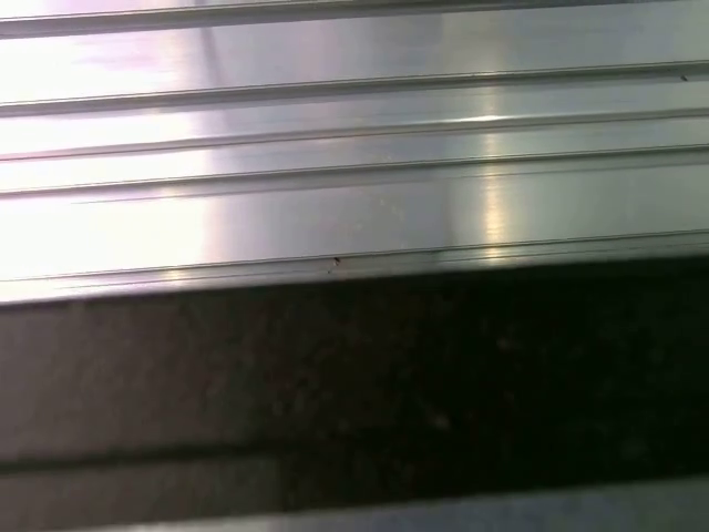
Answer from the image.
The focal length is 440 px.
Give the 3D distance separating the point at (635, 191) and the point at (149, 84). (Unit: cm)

22.4

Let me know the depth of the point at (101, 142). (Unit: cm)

19.1

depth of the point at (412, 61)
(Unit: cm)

19.5

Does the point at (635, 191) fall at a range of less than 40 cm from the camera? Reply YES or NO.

YES.

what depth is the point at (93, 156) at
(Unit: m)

0.191

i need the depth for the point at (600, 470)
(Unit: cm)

17.1

